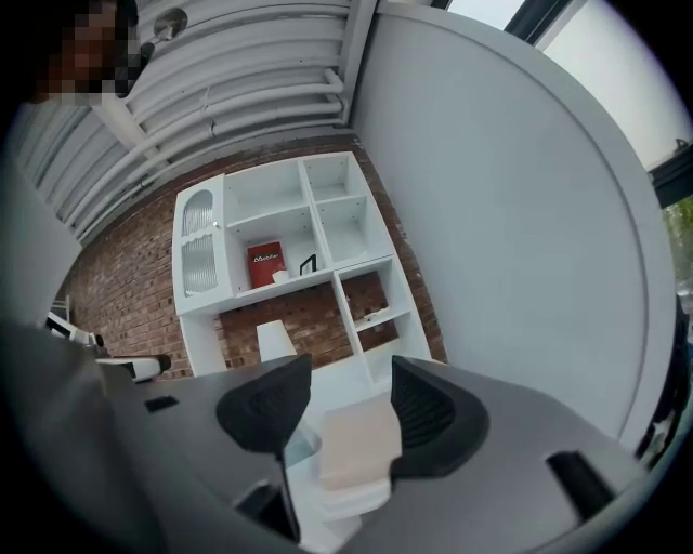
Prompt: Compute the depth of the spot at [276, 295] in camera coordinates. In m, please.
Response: Depth: 0.810 m.

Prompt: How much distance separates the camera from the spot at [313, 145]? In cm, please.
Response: 118.0 cm, roughly.

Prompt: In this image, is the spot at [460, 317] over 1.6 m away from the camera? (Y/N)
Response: N

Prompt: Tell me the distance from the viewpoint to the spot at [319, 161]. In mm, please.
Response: 798 mm, roughly.

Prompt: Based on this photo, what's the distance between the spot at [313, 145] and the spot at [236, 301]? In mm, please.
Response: roughly 1373 mm

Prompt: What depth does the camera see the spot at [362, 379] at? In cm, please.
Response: Roughly 69.9 cm from the viewpoint.

